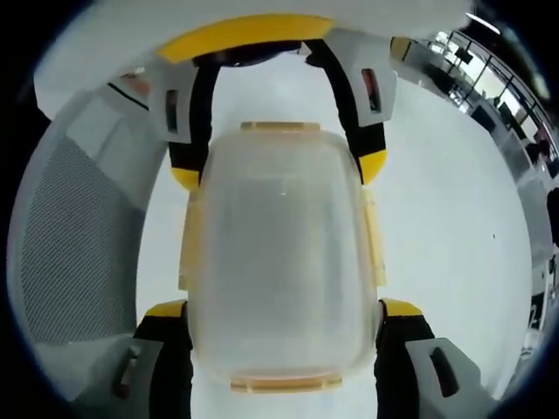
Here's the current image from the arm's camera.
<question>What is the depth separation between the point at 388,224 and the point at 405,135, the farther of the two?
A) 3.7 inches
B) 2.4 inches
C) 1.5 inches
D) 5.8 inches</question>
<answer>B) 2.4 inches</answer>
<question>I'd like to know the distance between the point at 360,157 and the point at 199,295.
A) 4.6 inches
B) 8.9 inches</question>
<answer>A) 4.6 inches</answer>
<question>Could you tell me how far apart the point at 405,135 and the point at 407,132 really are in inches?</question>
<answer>0.6 inches</answer>
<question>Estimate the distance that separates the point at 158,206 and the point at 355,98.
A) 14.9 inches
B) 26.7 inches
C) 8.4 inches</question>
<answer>C) 8.4 inches</answer>
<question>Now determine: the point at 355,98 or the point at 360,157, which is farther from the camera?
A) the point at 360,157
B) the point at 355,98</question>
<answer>A) the point at 360,157</answer>
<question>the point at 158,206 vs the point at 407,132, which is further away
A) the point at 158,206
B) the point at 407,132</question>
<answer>B) the point at 407,132</answer>
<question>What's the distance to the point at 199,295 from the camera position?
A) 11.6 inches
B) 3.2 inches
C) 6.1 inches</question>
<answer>B) 3.2 inches</answer>
